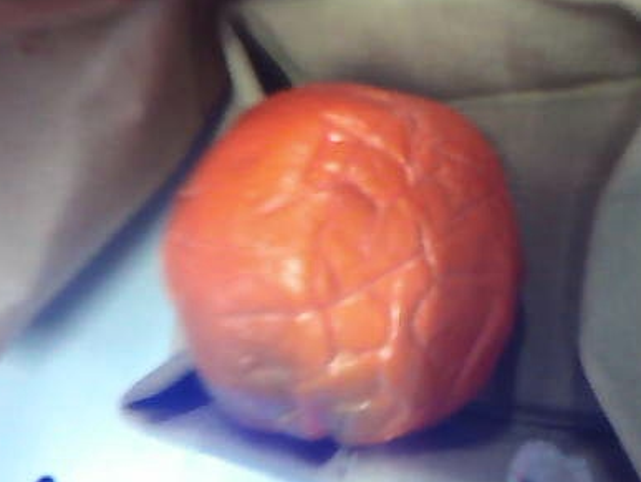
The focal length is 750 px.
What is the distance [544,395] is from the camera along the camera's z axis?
17.3 cm

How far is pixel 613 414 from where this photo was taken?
14.2 cm

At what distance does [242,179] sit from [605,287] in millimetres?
73

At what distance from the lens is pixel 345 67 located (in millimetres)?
193

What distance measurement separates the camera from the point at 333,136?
13.7cm

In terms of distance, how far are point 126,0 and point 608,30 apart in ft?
0.335

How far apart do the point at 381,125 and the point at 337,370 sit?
0.148 ft

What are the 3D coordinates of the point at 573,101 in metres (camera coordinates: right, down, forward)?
(0.062, -0.034, 0.179)

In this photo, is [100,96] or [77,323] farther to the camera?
[77,323]

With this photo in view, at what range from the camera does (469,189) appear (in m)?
0.139

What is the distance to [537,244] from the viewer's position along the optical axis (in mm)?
182

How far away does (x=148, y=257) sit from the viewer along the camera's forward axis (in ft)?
0.818

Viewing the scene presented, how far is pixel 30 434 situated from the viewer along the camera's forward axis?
10.36 inches

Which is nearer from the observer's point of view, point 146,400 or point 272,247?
point 272,247

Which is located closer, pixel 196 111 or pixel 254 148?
pixel 254 148

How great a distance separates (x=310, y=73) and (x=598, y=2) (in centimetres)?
7.8

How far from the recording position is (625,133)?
0.563 ft

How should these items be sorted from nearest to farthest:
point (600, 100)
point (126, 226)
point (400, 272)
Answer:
point (400, 272), point (600, 100), point (126, 226)

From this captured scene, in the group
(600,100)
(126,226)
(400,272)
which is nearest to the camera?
(400,272)

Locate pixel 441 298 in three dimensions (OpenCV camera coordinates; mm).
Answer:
(21, 10, 132)

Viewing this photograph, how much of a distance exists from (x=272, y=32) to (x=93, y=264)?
0.367 feet

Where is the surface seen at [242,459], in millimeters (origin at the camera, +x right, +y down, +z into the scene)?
(-16, 46, 164)
